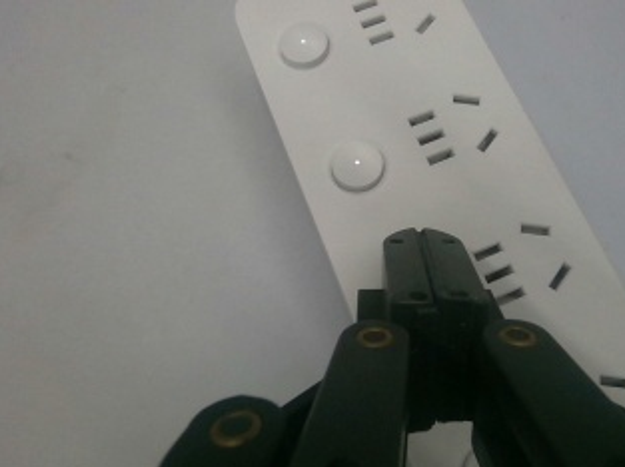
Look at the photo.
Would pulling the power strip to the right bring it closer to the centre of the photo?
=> no
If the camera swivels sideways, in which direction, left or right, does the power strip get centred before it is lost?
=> right
